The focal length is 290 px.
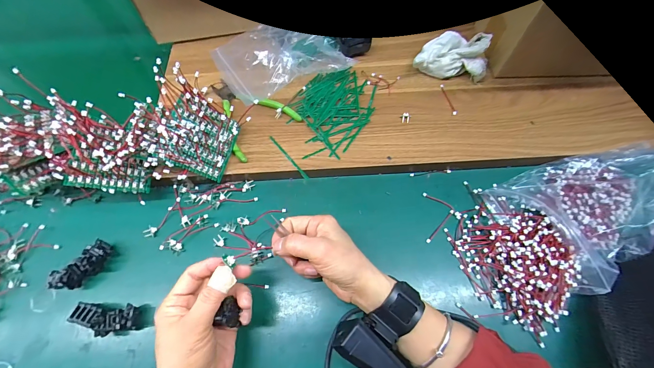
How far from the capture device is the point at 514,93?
437mm

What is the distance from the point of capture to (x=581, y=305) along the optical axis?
32.7 centimetres

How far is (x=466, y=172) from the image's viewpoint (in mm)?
406

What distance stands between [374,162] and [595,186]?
0.282m

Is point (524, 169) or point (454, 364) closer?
point (454, 364)

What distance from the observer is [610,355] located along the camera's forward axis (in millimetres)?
291

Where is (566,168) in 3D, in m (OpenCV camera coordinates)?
(0.328, -0.021, 0.393)

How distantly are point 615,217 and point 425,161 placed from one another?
0.235 metres

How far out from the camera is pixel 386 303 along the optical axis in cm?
27.8

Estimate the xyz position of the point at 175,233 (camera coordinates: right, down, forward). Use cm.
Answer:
(-19.6, 6.4, 37.2)

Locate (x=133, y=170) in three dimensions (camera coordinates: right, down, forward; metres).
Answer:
(-0.241, -0.017, 0.359)

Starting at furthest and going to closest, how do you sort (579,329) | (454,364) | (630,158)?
(630,158)
(579,329)
(454,364)

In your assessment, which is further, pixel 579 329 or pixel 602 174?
pixel 602 174

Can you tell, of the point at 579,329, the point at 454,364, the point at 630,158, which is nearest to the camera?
the point at 454,364

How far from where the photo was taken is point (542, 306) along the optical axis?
1.065 ft

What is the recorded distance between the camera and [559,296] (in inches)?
12.73

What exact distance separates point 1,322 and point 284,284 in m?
0.331

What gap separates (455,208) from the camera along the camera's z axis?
1.271ft

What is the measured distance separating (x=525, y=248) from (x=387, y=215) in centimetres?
16.7

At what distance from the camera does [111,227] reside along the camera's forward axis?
0.382 metres

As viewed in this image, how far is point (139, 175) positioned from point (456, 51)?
464 millimetres

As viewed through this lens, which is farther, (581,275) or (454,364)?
(581,275)

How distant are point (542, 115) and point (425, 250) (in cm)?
27.3
